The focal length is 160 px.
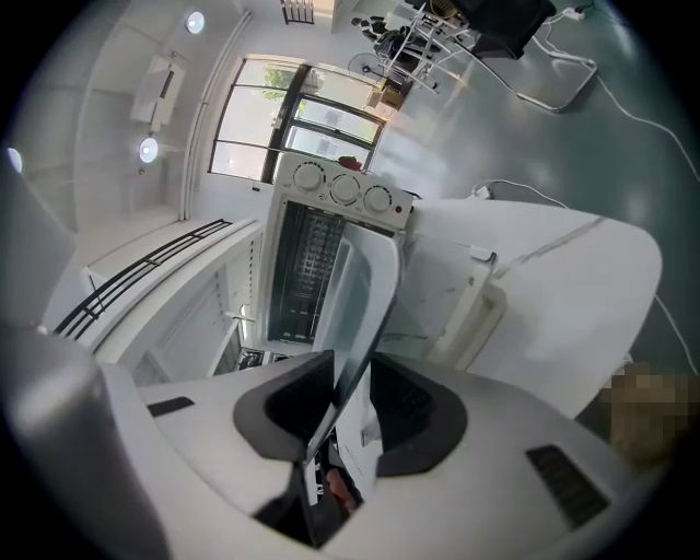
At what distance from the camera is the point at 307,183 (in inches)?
9.62

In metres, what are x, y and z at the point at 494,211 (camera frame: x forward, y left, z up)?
(0.160, -0.174, 0.078)

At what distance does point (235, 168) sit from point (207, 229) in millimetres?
1798

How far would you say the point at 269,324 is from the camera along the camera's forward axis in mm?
348

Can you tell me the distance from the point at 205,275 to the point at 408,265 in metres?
2.785

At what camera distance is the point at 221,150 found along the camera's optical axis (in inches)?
121.90

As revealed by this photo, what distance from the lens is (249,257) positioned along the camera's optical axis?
443.5cm

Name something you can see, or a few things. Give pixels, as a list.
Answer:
- oven door (473, 321)
- wire rack (304, 269)

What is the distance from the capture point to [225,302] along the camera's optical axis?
10.028 feet

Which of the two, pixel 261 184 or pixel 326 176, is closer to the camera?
pixel 326 176

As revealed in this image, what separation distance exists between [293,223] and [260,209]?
4692mm

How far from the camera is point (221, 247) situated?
2.425 m

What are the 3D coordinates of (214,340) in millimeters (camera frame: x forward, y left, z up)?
(2863, 3055, -1447)

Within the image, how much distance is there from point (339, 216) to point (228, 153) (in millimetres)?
5426

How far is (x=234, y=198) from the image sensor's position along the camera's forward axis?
3696 mm

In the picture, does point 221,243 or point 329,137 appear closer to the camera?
point 221,243

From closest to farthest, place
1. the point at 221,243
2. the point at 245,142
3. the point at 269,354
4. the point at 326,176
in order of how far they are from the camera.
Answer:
the point at 326,176
the point at 269,354
the point at 221,243
the point at 245,142

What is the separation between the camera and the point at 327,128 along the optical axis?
10.990 ft
